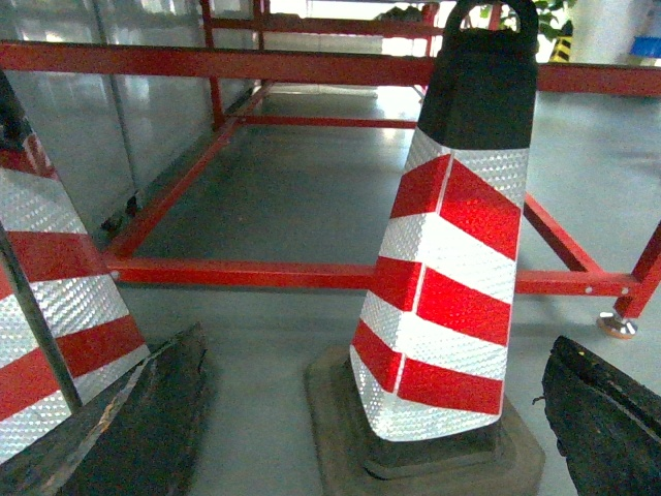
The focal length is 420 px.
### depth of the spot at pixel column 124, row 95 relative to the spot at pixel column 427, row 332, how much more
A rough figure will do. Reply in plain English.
The spot at pixel column 124, row 95 is more remote from the camera than the spot at pixel column 427, row 332 by 643 millimeters.

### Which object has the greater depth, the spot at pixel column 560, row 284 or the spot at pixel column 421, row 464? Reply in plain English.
Of the spot at pixel column 560, row 284 and the spot at pixel column 421, row 464, the one sitting further away is the spot at pixel column 560, row 284.

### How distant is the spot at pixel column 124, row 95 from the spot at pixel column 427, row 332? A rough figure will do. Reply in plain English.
distance from the spot at pixel column 427, row 332 to the spot at pixel column 124, row 95 is roughly 1104 millimeters

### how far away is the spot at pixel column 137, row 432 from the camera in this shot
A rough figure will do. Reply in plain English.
The z-distance from the camera to the spot at pixel column 137, row 432 is 74 millimeters.

